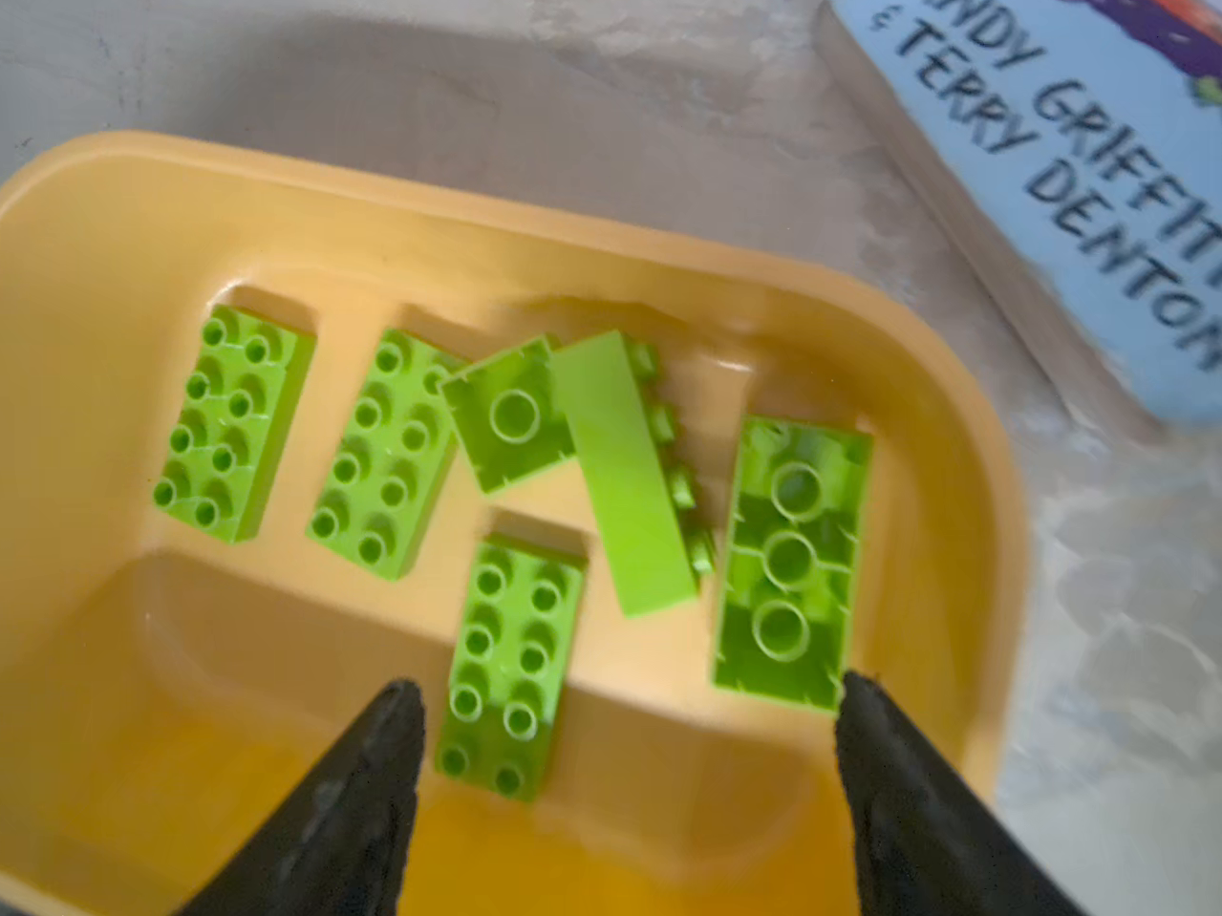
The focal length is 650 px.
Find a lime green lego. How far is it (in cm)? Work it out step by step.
Pixel: (243, 389)
Edges: (183, 409), (284, 441)
Size in pixels = √((284 − 183)² + (441 − 409)²) = 106 px
Real size ≈ 3.4 cm
Depth = focal length × real size ÷ size in pixels = 650 × 3.4 ÷ 106 = 20.8 cm
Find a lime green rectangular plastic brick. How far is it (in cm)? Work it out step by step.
Pixel: (523, 600)
Edges: (454, 657), (564, 679)
Size in pixels = √((564 − 454)² + (679 − 657)²) = 112 px
Real size ≈ 3.3 cm
Depth = focal length × real size ÷ size in pixels = 650 × 3.3 ÷ 112 = 19.2 cm
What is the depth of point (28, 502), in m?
0.179
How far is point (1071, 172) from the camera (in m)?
0.151
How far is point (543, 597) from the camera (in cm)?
18.5
